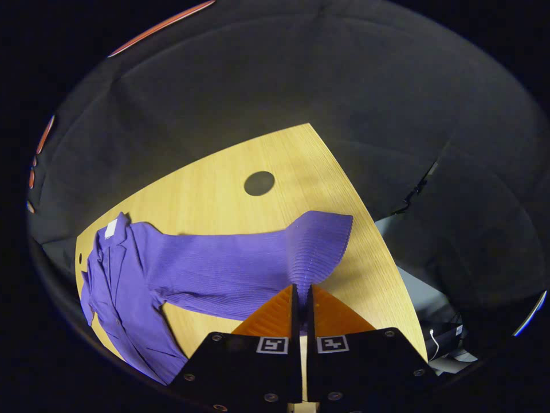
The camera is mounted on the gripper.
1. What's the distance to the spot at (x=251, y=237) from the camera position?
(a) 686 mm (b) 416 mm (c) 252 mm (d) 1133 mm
c
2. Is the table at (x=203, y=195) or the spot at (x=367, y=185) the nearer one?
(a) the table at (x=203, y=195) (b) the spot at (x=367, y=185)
a
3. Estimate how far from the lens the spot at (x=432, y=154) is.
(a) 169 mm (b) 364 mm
b
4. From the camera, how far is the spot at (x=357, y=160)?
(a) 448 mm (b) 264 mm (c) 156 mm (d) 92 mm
a
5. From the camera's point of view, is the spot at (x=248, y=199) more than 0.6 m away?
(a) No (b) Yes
a
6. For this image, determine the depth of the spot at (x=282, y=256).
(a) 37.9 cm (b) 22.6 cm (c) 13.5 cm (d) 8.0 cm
b
